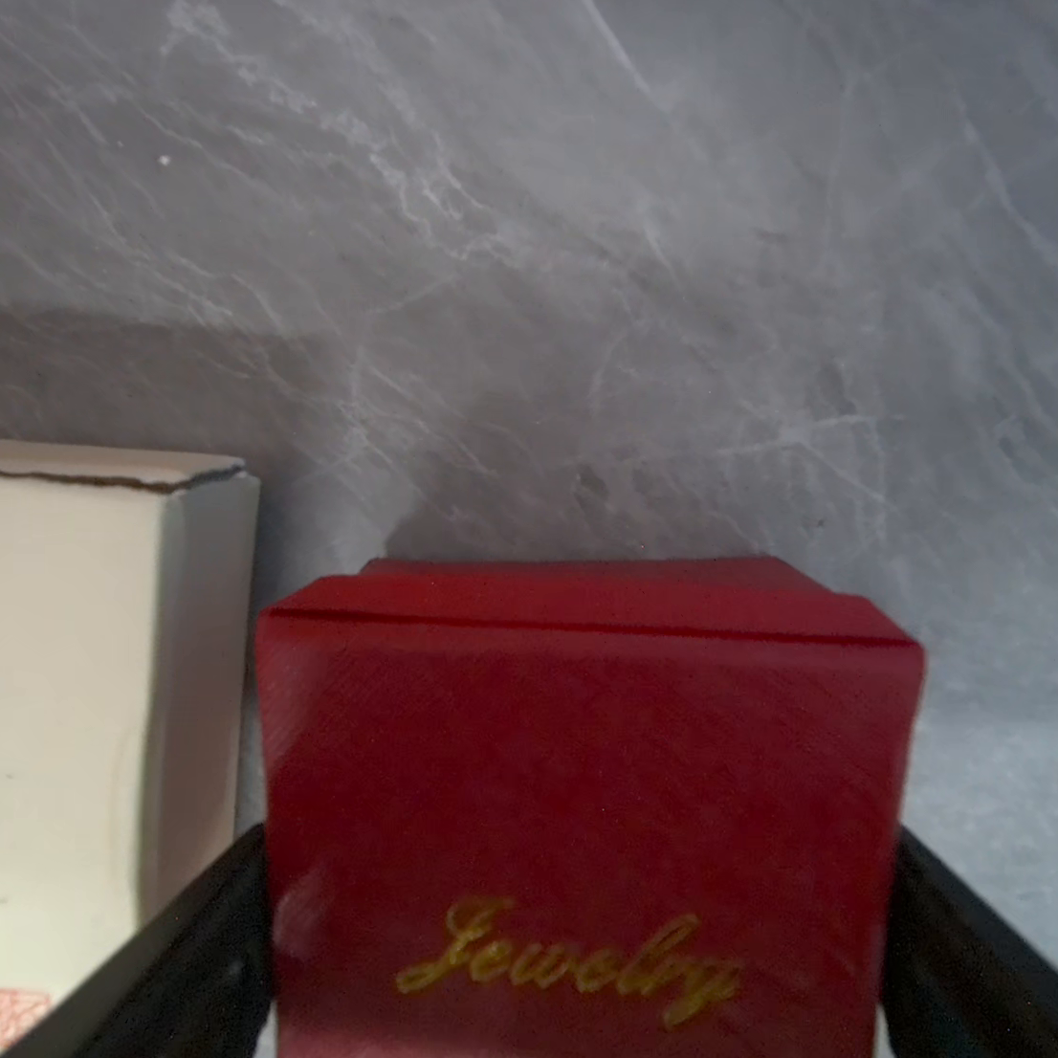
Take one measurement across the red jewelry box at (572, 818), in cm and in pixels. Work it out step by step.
Physical size: about 8.2 cm
Edges: (267, 818), (895, 818)
Apparent size = 895 - 267 = 628 px
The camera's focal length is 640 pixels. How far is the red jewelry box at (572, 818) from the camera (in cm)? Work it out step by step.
Distance = focal length * physical size / apparent size = 640 * 8.2 / 628 = 8.4 cm
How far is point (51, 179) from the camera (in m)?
0.12
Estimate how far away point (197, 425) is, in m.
0.12
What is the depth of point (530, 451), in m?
0.13
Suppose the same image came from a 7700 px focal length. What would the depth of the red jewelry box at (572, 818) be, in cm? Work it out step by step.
Distance = focal length * physical size / apparent size = 7700 * 8.2 / 628 = 100.5 cm
